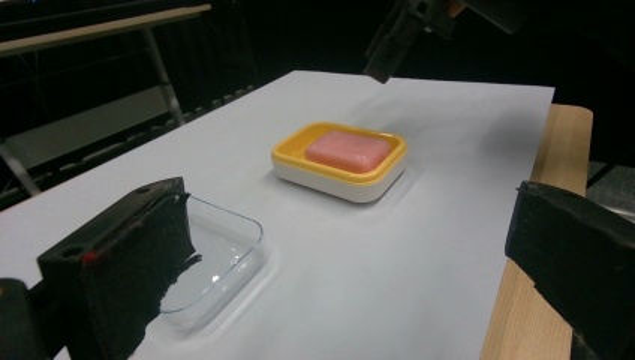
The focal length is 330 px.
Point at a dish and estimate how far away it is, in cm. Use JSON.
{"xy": [337, 183], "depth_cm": 30.5}
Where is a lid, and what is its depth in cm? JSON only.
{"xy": [225, 254], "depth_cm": 28.0}
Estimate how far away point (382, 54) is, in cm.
29.2
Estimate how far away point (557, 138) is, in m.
0.38
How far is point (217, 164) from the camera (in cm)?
42.1
